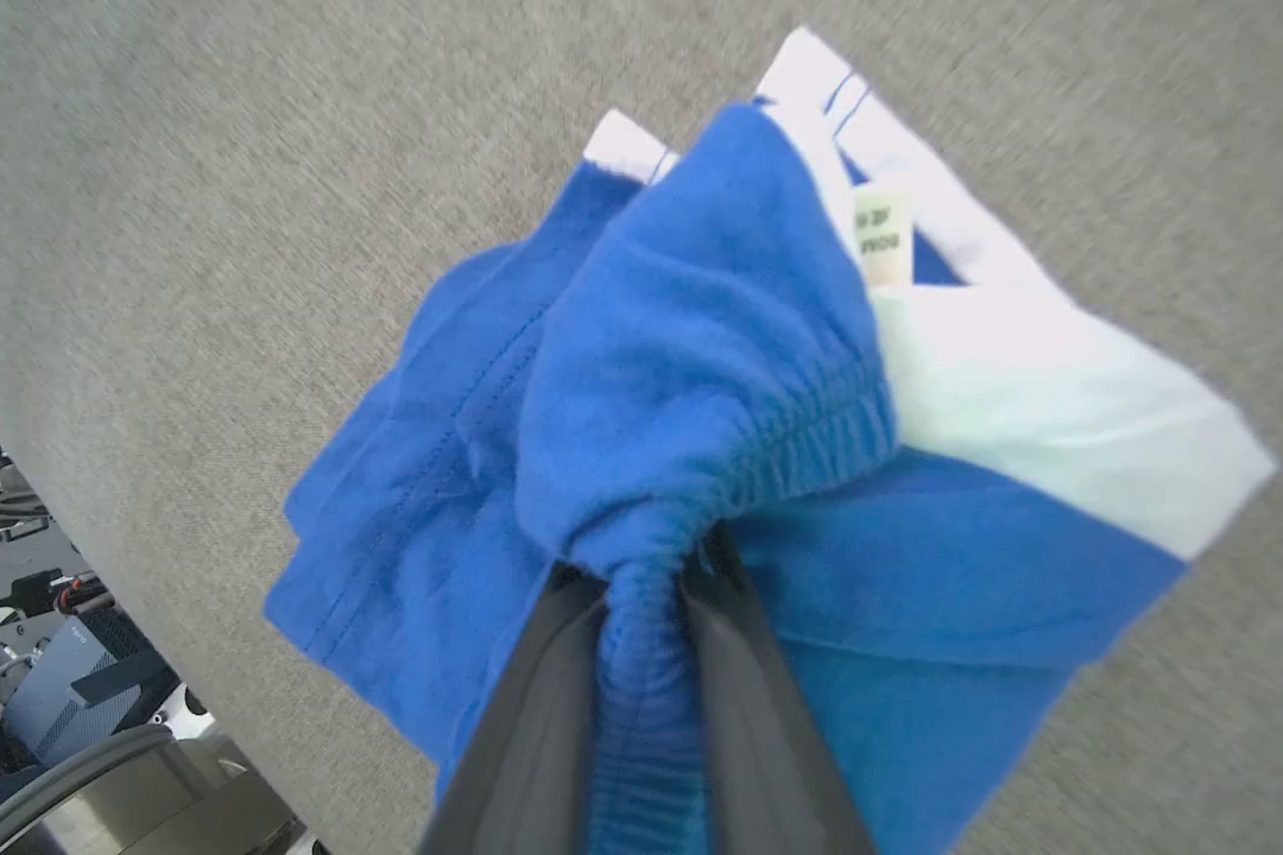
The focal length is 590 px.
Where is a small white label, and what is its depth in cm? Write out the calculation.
Pixel: (882, 211)
Opposite edges: (879, 183), (888, 284)
Size in the image = √((888 - 879)² + (284 - 183)²) = 101 px
Physical size ≈ 2.2 cm
Distance = focal length × physical size / size in the image = 590 × 2.2 / 101 = 12.9 cm
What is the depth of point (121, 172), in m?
0.167
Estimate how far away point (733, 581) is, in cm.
8.3
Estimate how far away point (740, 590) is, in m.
0.080
